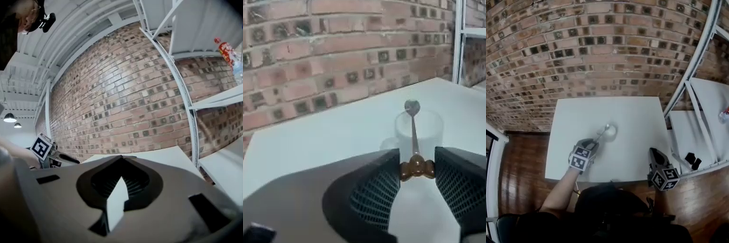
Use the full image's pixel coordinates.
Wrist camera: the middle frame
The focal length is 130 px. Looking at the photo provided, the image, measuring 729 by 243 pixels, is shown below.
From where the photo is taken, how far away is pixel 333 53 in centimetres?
40.5

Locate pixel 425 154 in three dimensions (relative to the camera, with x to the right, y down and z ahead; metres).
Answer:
(0.083, 0.052, 0.184)

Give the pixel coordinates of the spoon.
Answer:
(413, 131)

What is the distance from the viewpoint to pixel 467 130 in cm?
26.8

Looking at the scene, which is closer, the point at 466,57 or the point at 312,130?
the point at 312,130

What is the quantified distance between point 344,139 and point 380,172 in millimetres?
269

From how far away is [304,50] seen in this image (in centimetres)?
37.7

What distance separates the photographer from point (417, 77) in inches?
21.68

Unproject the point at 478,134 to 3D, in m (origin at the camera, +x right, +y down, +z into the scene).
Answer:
(0.259, 0.052, 0.244)

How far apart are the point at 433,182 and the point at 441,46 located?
613mm

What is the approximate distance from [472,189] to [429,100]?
0.413m

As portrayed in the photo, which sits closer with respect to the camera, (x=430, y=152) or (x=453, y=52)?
(x=430, y=152)

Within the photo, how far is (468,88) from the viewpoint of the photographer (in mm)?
422

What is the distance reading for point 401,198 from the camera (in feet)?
0.691

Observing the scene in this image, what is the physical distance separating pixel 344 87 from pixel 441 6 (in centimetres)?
58.0

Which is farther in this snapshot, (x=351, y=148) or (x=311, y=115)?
(x=311, y=115)

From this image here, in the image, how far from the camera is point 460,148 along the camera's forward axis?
23.9 cm

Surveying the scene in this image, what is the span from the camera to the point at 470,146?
231 millimetres
